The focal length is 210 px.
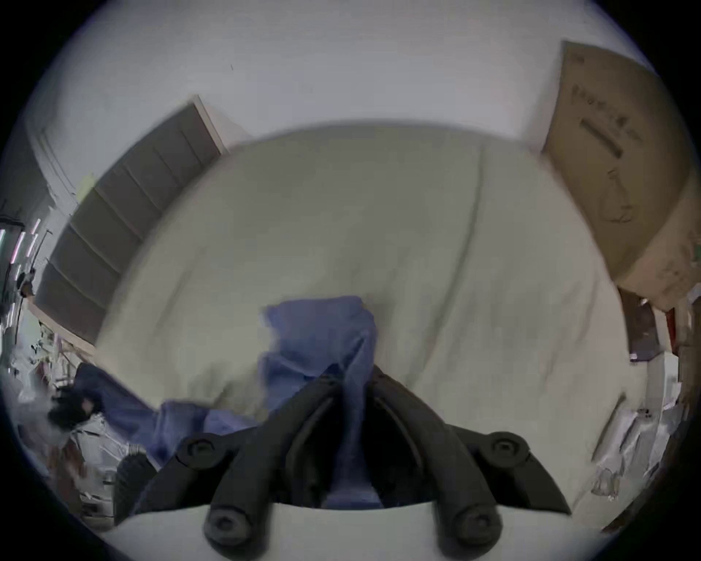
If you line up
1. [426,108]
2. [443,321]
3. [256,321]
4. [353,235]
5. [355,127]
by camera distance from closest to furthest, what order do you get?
[443,321]
[256,321]
[353,235]
[426,108]
[355,127]

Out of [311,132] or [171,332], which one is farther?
[311,132]

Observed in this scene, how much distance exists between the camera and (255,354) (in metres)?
0.268

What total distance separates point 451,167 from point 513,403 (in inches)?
19.63

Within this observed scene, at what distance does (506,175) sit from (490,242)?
0.276 meters

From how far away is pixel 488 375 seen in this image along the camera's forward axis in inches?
7.95

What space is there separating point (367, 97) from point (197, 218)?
722 mm

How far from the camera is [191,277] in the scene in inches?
14.96

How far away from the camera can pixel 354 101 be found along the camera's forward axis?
0.586 meters

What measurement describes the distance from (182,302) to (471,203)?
629mm

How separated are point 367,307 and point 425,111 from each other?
2.434 feet

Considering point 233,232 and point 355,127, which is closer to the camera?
point 233,232

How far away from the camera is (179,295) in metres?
0.362

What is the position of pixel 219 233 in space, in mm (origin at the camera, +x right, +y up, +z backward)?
(-322, 116, -438)

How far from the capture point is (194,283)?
368 millimetres

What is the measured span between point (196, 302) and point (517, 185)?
30.25 inches

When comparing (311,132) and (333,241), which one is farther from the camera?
(311,132)

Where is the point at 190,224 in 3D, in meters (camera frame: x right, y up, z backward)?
(-0.506, 0.180, -0.515)

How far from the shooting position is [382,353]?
0.800 feet

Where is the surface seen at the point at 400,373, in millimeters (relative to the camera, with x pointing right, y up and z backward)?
(59, -110, -227)

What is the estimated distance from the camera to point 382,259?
31.3cm

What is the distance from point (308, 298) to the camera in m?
0.299

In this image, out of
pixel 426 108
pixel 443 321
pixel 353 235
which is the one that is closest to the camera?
pixel 443 321
